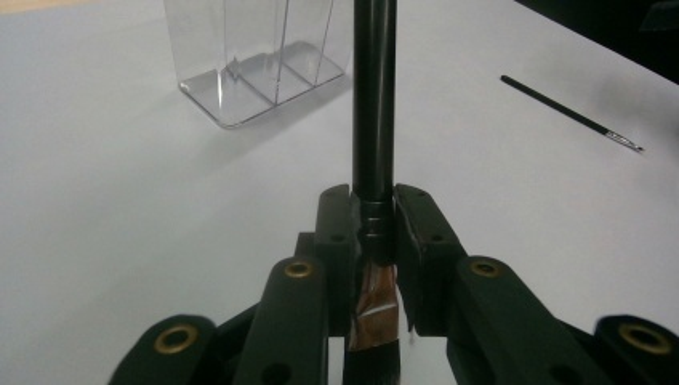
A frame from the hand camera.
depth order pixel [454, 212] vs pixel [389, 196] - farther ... pixel [454, 212]
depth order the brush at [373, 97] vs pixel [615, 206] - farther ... pixel [615, 206]
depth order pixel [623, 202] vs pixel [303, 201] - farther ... pixel [623, 202]
